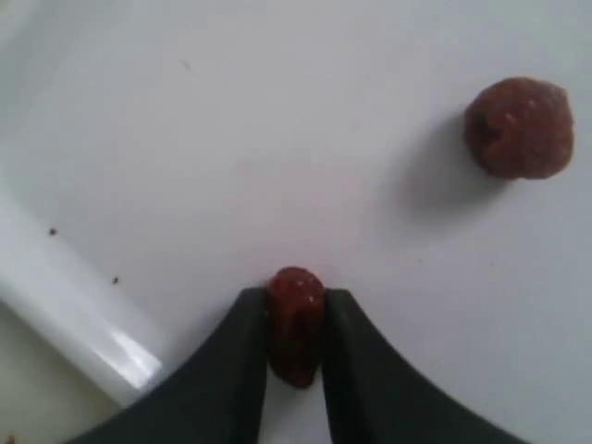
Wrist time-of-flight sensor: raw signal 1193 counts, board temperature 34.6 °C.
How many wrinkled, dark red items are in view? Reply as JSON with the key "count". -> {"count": 2}
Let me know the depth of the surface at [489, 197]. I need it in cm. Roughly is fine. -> Depth: 12 centimeters.
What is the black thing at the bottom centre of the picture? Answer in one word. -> Gripper
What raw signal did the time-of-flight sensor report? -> The time-of-flight sensor reported a raw signal of 1193 counts.
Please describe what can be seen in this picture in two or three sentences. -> The view looks down on a smooth, pale surface with a raised white rim on the left side. Wrinkled, dark red items that look like dried fruit are in view, along with some tiny dark specks. The picture is slightly blurry.
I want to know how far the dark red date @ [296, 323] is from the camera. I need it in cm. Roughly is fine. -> The dark red date @ [296, 323] sits about 11 centimeters away.
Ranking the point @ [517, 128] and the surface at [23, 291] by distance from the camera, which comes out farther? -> That's the surface at [23, 291].
